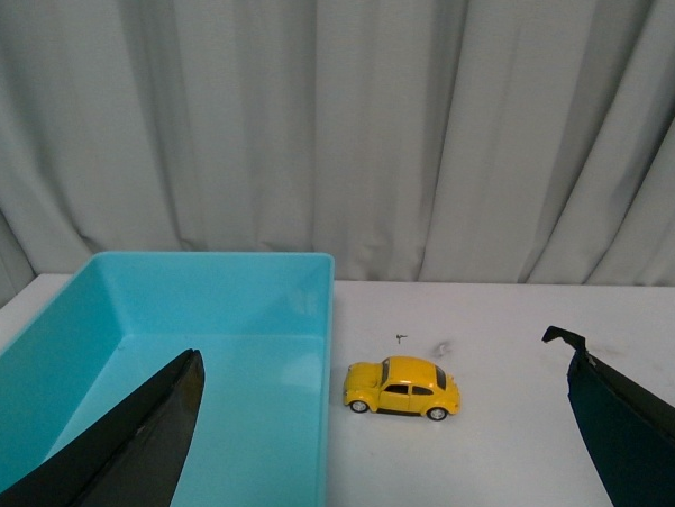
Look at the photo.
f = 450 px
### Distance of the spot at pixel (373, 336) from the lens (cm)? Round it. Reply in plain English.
That's 50 cm.

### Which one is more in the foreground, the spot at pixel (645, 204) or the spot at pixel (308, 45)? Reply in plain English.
The spot at pixel (308, 45), I think.

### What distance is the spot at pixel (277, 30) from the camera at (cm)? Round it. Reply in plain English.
Somewhere near 42 cm.

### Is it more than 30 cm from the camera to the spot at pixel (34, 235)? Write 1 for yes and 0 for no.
1

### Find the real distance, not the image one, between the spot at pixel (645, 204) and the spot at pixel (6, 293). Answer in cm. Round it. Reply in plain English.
Around 77 cm.

